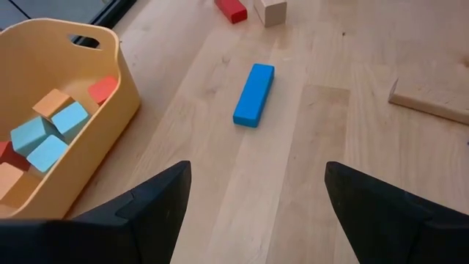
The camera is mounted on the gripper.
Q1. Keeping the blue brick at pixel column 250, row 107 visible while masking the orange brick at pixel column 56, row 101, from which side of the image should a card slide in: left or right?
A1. left

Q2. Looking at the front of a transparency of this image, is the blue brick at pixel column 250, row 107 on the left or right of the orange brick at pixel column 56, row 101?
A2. right

